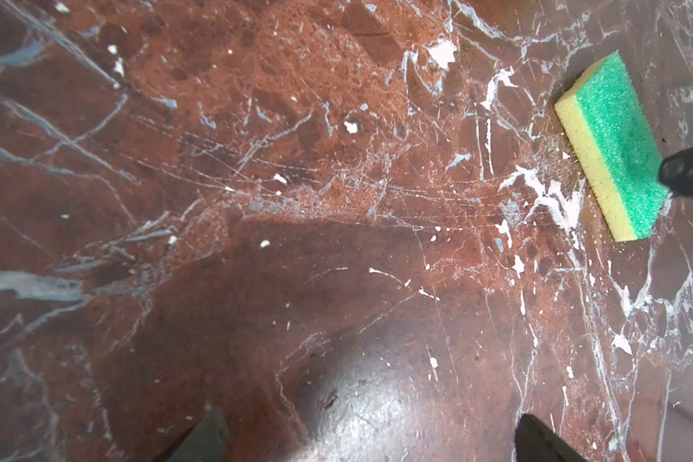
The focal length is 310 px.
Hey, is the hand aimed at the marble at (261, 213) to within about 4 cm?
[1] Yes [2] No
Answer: [2] No
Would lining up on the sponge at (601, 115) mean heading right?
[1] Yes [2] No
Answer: [1] Yes
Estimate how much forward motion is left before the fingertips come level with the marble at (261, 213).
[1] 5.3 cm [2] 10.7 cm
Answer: [1] 5.3 cm
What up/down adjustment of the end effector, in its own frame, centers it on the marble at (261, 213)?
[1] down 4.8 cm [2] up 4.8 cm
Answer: [2] up 4.8 cm
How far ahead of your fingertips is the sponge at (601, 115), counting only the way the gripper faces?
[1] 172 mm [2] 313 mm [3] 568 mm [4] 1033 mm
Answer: [1] 172 mm
